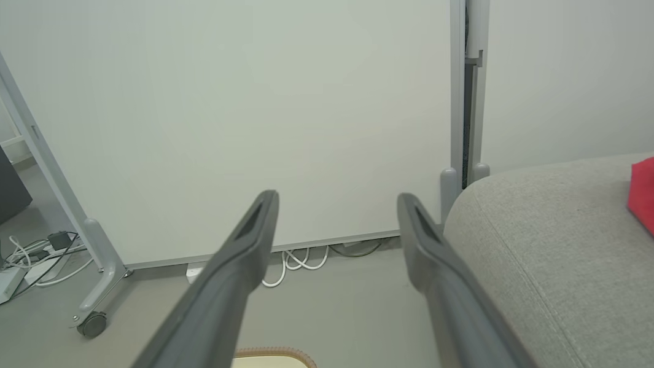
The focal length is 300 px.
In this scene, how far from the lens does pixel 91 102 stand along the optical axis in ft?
2.213

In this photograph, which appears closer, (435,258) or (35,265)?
(435,258)

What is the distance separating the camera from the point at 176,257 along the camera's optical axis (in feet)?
2.832

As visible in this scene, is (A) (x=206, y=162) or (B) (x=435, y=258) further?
(A) (x=206, y=162)

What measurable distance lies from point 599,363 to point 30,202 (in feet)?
8.128

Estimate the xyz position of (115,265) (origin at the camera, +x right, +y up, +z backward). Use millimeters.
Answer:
(-599, -229, -861)

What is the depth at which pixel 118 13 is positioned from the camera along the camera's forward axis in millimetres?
595

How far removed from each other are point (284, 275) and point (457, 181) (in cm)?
52.4

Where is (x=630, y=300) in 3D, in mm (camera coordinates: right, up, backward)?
(235, -91, -212)

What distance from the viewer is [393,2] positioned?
1.858 ft

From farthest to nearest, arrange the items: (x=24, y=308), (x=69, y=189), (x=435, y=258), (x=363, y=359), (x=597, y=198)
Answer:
1. (x=24, y=308)
2. (x=69, y=189)
3. (x=363, y=359)
4. (x=597, y=198)
5. (x=435, y=258)

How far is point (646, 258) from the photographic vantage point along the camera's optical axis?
23.4cm

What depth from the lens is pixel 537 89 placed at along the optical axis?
0.623 m

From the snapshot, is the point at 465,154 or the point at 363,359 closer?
the point at 363,359

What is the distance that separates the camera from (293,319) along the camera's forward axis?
2.292ft

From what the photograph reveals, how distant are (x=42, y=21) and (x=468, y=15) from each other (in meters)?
0.861

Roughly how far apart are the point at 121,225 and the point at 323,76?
668mm

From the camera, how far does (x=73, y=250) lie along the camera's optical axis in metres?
1.148

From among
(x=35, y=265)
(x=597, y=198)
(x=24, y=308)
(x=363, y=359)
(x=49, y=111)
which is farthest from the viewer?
(x=35, y=265)

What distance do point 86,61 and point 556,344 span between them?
889 mm

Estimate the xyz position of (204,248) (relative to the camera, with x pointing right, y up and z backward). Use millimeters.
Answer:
(-339, -178, -843)

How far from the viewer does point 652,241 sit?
0.245 m

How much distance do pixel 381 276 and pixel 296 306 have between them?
224mm
